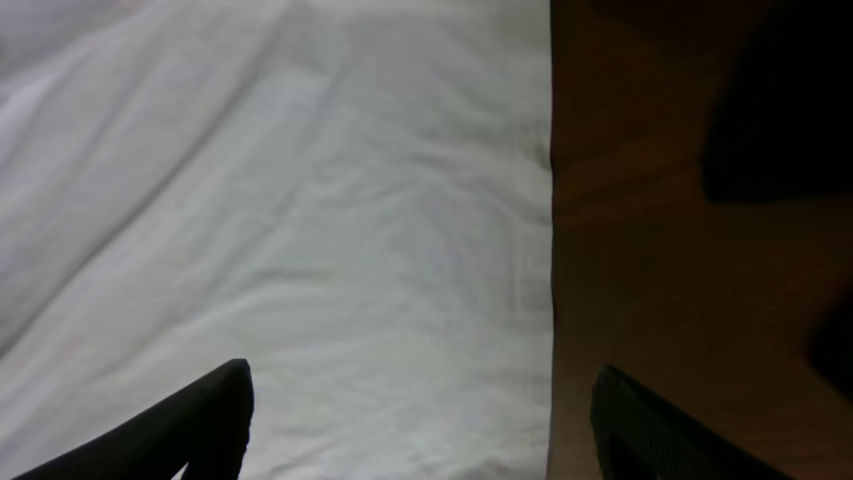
<question>What's the distance from the claw tips to the white garment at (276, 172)? Use a full sentence.</question>
<answer>The white garment sits 20.0 cm from the gripper's fingertips.</answer>
